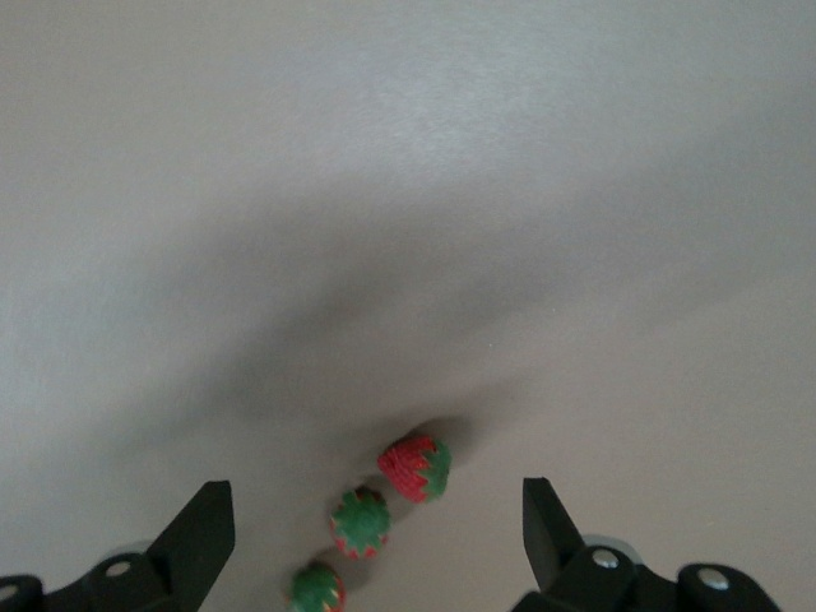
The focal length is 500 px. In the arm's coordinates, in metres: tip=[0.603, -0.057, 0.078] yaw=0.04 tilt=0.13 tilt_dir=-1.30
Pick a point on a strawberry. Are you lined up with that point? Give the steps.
Strawberry: at (415, 464)
Going straight down, the gripper lands at: (382, 389)
Gap right in the picture ~ 0.015 m
Gap up in the picture ~ -0.030 m
Picture right, in the arm's axes = (cos(yaw), sin(yaw)) = (cos(0.04), sin(0.04)) = (0.999, 0.040)
Picture up, in the arm's axes = (-sin(yaw), cos(yaw)) = (-0.040, 0.999)
Move = gap right * picture right + gap up * picture up = 0.015 * (0.999, 0.040) + (-0.030) * (-0.040, 0.999) = (0.016, -0.029) m
Target = tip + move = (0.603, -0.057) + (0.016, -0.029) = (0.619, -0.086) m
Distance to move = sqrt(0.016**2 + (-0.029)**2) = 0.033 m
Lined up (within 0.02 m)? 0.033 >= 0.02, so no
